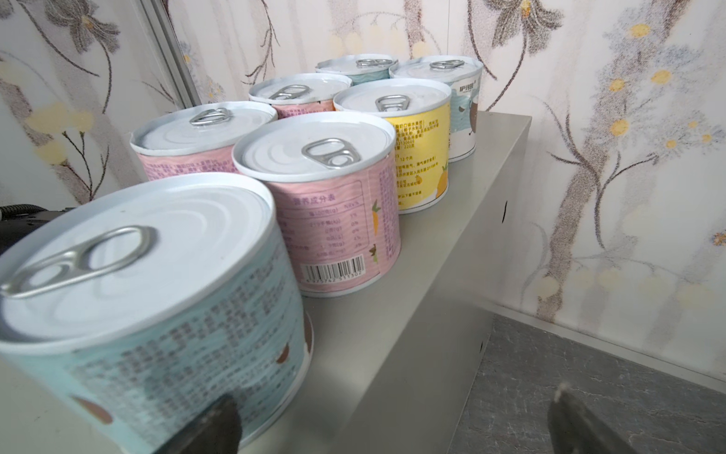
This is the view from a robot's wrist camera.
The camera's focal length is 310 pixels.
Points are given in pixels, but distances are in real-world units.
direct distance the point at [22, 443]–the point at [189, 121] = 155mm
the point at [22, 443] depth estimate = 121mm
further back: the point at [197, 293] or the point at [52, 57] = the point at [52, 57]
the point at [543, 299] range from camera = 538mm
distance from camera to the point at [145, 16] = 680mm
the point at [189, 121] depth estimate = 203mm
